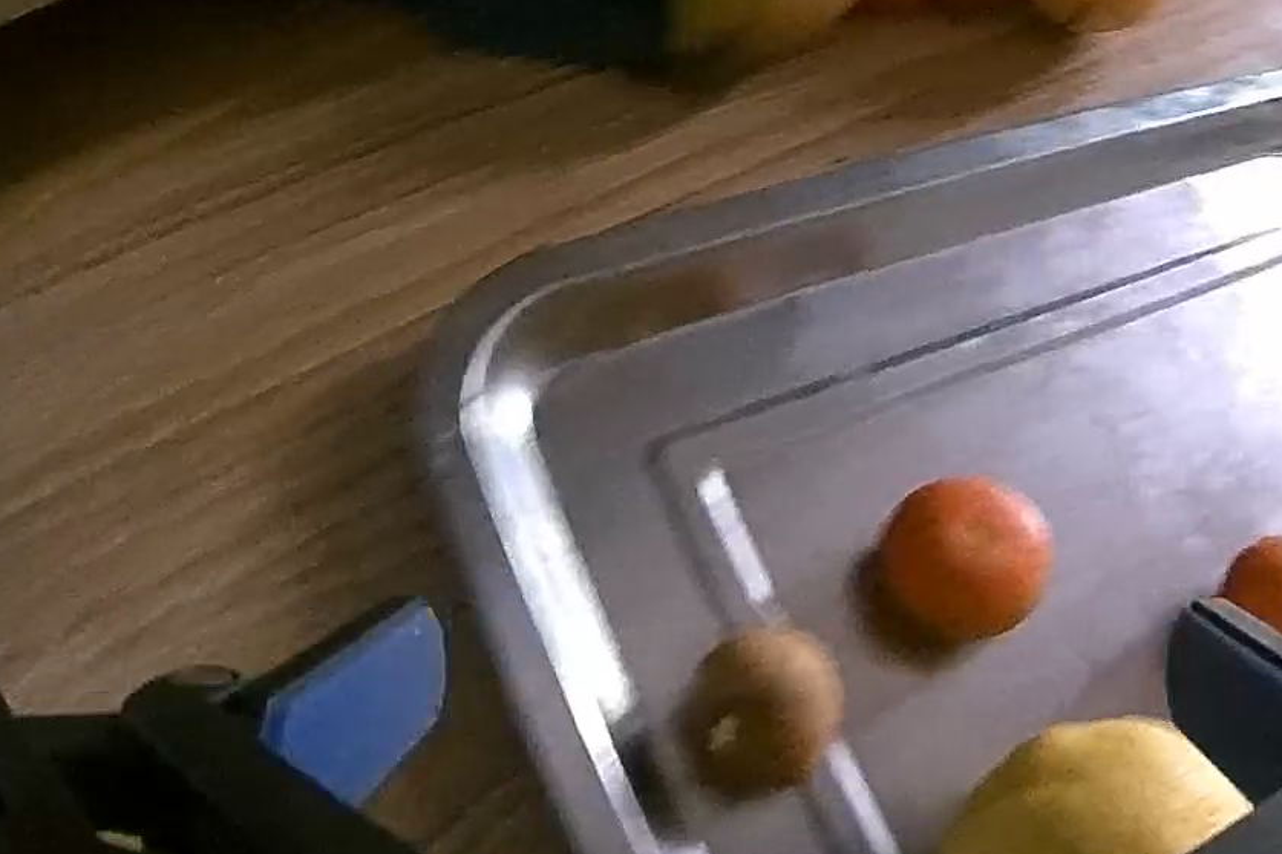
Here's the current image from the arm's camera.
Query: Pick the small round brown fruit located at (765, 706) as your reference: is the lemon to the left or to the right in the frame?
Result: right
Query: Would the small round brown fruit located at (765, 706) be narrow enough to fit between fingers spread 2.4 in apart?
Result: yes
